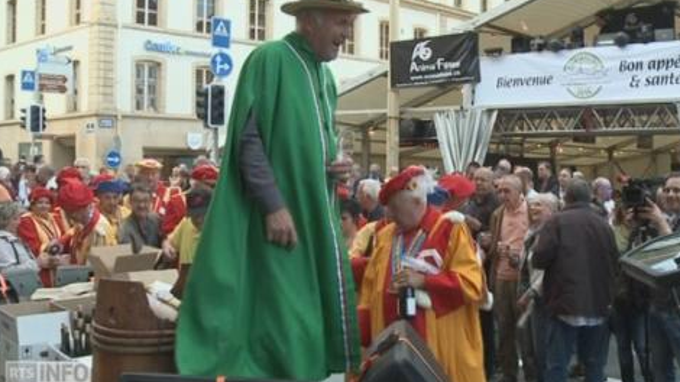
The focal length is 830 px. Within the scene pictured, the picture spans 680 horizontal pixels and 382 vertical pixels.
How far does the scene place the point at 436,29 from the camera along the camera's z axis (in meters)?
43.8

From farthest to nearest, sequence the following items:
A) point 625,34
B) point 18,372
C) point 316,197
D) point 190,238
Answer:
point 625,34 → point 190,238 → point 18,372 → point 316,197

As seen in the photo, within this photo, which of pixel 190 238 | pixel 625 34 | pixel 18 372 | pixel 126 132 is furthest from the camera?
pixel 126 132

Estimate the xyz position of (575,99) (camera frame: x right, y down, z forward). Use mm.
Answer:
(4019, -1570, 13981)

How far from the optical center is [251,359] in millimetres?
2968

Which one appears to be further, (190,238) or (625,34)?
(625,34)

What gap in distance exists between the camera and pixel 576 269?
5.75 metres

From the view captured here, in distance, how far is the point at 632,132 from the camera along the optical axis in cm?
1419

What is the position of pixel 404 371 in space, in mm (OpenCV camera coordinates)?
(219, 610, 2821)

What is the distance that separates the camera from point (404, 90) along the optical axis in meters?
17.6

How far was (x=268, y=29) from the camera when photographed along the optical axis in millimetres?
36474

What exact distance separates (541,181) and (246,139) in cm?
1171

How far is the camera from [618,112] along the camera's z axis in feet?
47.5

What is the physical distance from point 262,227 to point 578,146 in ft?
69.2

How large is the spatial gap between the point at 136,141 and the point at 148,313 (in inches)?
1188

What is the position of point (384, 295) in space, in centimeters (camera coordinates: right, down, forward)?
(24, 56, 446)

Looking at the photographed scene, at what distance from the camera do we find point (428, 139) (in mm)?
18425

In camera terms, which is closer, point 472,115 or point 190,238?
point 190,238

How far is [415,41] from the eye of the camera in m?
15.6

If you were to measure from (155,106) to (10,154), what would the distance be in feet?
26.4

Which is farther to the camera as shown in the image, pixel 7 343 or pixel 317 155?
pixel 7 343

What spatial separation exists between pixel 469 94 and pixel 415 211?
11401mm

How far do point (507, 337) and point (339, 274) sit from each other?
470 cm
